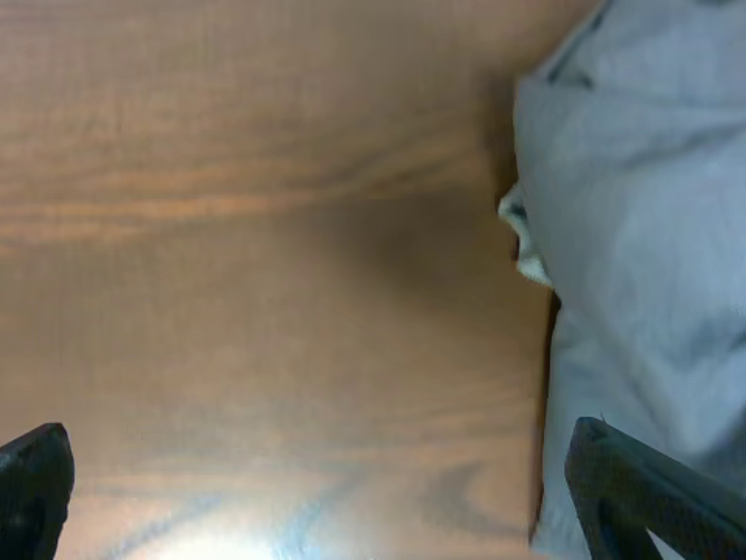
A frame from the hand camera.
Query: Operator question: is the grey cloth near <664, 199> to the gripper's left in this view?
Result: Nope.
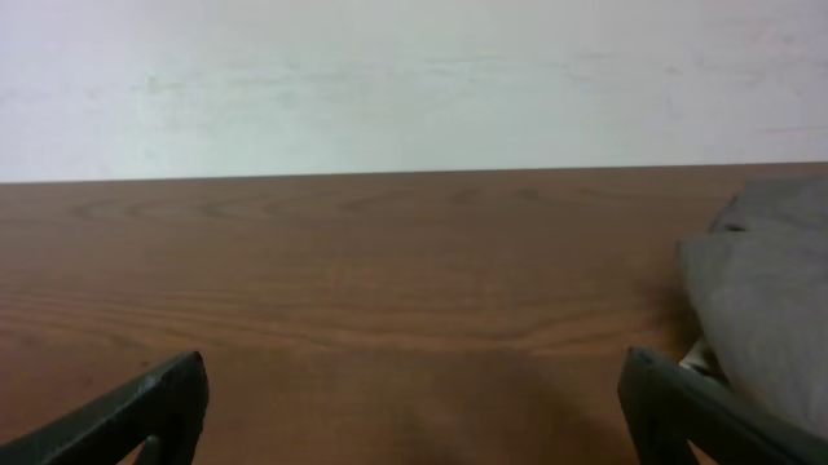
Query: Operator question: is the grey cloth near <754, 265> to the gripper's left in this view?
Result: Nope.
